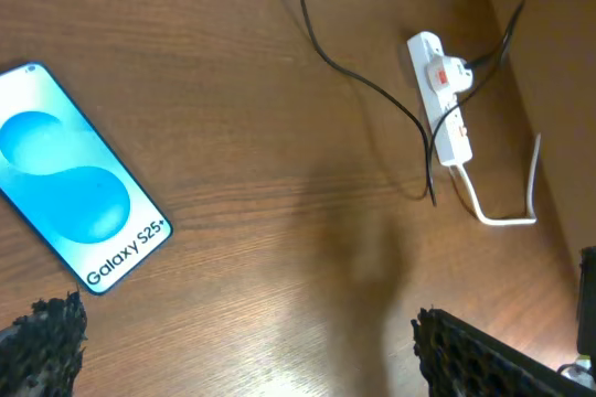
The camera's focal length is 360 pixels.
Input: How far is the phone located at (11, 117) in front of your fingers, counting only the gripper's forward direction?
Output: 0.166 meters
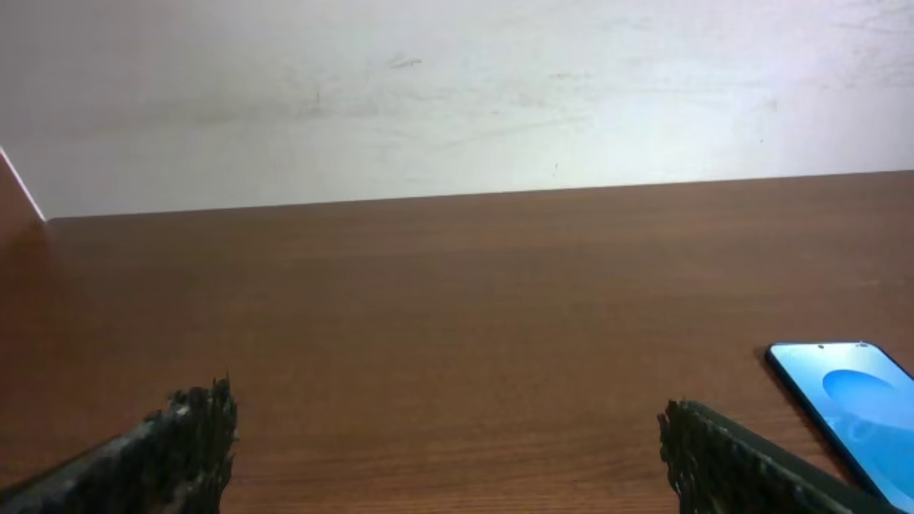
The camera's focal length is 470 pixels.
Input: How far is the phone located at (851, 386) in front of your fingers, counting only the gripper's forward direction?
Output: 0.164 meters
